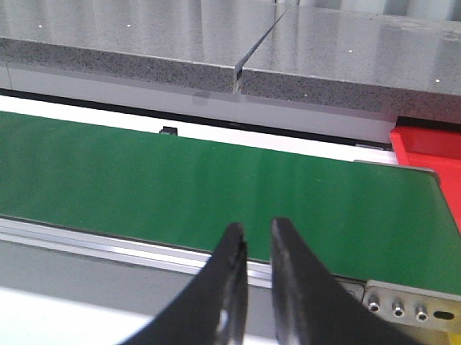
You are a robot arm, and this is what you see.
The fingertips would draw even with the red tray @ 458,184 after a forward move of 342 mm.
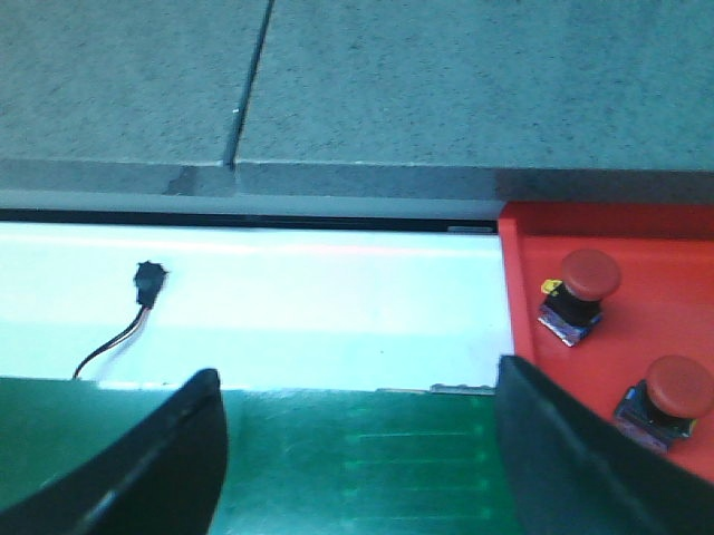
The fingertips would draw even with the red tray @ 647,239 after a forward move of 346 mm.
